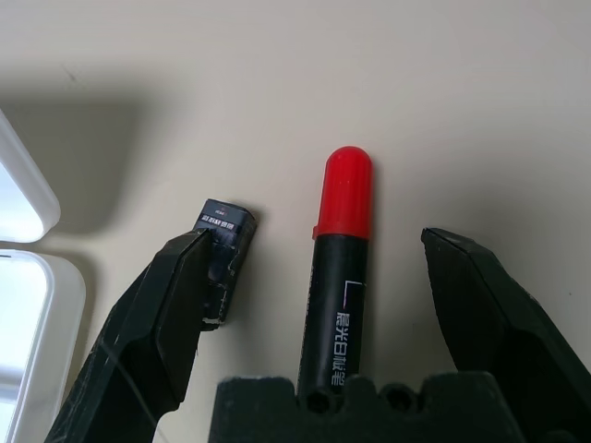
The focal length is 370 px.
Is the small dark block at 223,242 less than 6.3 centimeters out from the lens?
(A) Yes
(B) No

B

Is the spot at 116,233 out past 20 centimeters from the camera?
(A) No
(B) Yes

A

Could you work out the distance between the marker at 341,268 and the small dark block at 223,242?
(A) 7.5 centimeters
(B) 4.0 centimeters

B

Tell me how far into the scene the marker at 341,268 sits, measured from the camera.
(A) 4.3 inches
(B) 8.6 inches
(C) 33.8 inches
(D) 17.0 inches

A

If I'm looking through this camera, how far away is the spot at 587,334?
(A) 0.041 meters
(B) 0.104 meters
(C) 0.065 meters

B

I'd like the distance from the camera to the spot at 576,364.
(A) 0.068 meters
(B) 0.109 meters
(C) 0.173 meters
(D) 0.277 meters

A

